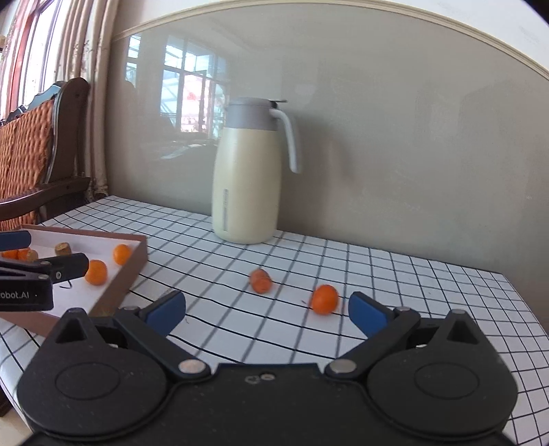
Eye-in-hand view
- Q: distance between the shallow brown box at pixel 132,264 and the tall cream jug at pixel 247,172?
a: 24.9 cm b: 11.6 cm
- a
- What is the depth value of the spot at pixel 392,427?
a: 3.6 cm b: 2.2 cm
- a
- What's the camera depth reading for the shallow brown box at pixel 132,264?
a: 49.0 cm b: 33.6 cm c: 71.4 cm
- b
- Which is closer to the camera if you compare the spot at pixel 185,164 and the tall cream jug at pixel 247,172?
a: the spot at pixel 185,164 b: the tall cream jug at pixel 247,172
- b
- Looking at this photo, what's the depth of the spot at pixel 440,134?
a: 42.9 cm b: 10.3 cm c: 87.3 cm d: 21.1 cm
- a
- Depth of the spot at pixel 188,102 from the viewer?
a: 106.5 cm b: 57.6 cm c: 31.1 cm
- b
